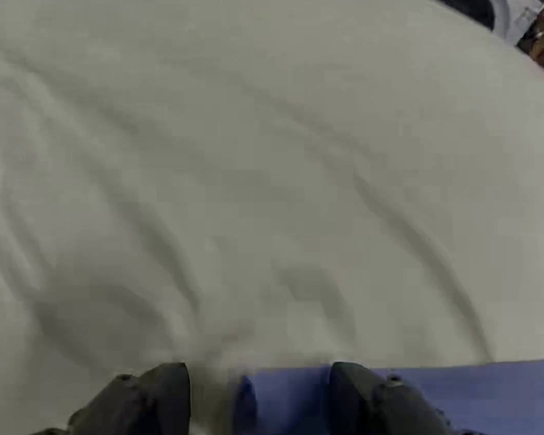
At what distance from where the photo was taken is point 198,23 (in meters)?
0.18

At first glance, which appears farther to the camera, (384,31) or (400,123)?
(384,31)

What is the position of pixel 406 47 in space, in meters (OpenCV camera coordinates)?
(0.135, -0.171, 0.244)

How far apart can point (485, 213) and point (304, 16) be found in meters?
0.21

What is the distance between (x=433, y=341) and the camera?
0.12 m

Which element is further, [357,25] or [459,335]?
[357,25]

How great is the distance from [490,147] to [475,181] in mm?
60

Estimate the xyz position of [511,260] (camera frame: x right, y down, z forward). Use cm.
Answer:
(15.7, 2.5, 15.0)

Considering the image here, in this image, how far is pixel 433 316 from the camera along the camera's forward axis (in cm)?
12.1

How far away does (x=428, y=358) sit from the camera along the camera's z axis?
113 millimetres

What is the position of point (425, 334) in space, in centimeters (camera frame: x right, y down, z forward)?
(7.1, 5.3, 11.7)

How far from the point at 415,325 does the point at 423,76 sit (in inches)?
8.40

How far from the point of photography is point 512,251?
15.4cm

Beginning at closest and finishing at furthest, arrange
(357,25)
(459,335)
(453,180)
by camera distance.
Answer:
(459,335) → (453,180) → (357,25)

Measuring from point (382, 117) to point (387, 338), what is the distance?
0.13 meters

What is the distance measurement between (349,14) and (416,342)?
296 mm

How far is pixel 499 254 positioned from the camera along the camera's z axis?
0.489 ft

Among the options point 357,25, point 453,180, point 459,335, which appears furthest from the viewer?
point 357,25

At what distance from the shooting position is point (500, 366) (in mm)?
118

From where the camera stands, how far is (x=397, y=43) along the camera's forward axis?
241mm

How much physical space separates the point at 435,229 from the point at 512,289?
72 mm

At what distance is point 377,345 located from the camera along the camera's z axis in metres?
0.11
